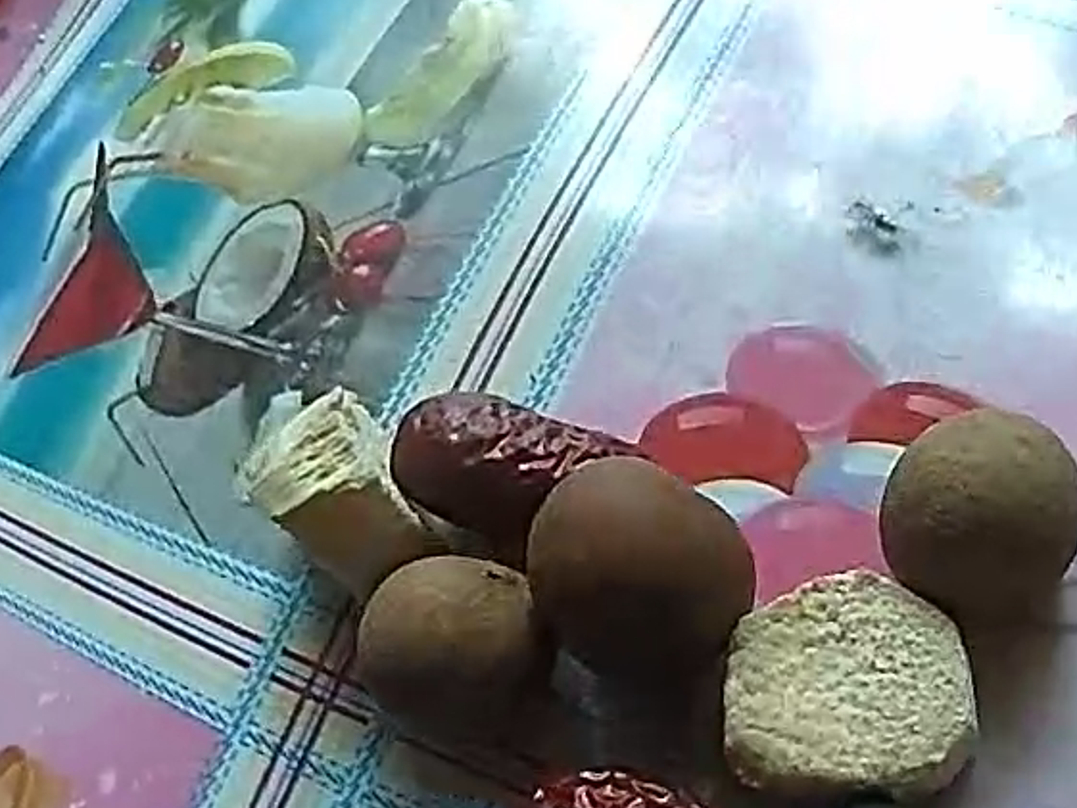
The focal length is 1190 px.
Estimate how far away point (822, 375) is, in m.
0.151
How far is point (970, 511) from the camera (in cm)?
12.1
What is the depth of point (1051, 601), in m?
0.133
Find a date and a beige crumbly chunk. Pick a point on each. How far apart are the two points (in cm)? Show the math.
Date: pixel (478, 461), depth ≈ 13.8 cm
Beige crumbly chunk: pixel (851, 686), depth ≈ 12.1 cm
Difference in the image plane ≈ 4.8 cm
Depth difference = 13.8 - 12.1 = 1.7 cm
Distance = √(difference in the image plane² + depth difference²) = √(4.8² + 1.7²) = 5.1 cm
